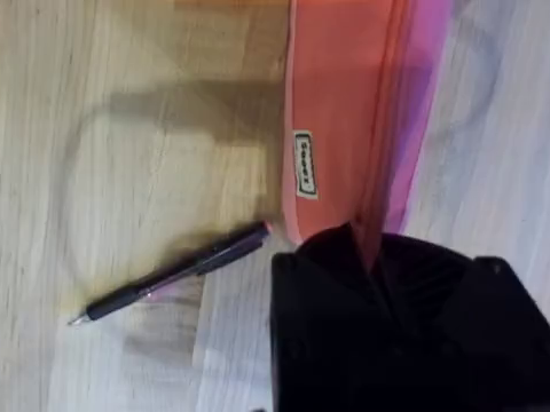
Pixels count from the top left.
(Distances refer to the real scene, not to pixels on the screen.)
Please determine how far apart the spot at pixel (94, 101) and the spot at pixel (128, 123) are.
2.4 cm
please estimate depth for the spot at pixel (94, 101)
25.7 cm
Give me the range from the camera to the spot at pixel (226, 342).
28.0 cm
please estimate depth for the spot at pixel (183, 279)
27.3 cm
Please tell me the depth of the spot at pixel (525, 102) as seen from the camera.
27.4 cm
